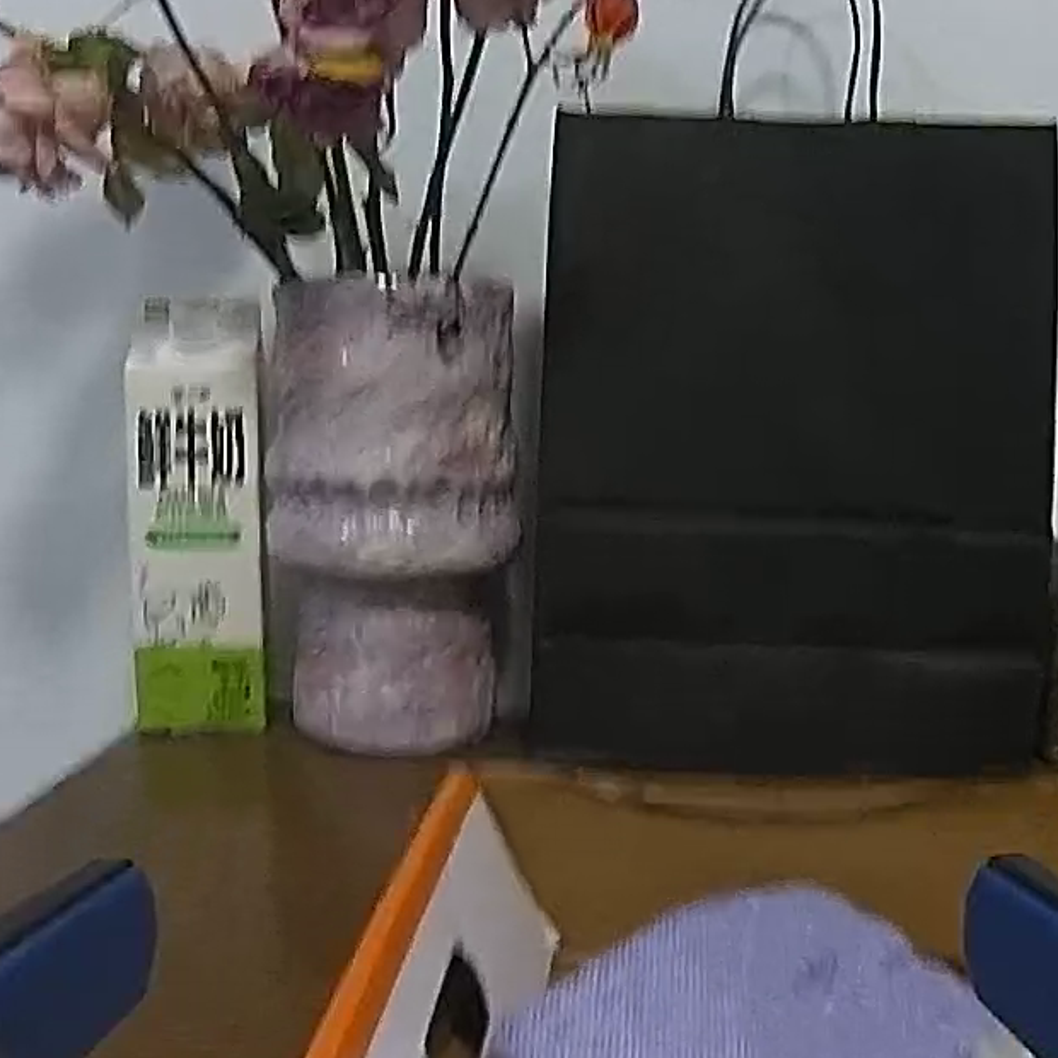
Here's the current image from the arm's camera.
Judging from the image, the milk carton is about 236 mm long.
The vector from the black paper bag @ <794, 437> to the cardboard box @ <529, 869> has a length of 286 mm.
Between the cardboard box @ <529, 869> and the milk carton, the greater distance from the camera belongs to the milk carton.
